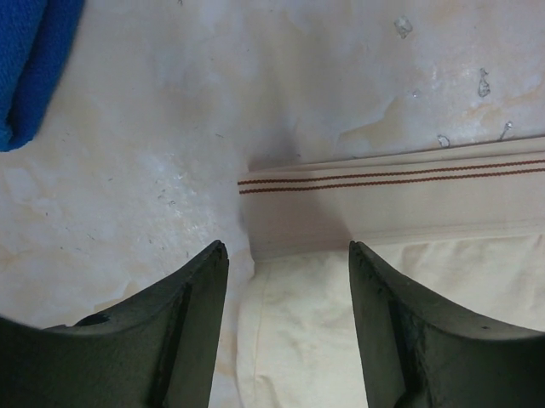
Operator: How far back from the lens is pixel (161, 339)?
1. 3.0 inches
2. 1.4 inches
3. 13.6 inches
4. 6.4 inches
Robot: 1. 3.0 inches
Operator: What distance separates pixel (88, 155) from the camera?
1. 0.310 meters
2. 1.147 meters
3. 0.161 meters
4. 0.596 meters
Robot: 3. 0.161 meters
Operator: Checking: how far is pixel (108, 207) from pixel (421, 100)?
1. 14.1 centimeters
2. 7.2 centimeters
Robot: 1. 14.1 centimeters
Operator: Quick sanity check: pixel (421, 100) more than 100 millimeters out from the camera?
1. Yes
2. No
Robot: 1. Yes
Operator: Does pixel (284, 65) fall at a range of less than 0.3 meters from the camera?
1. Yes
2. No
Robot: 1. Yes
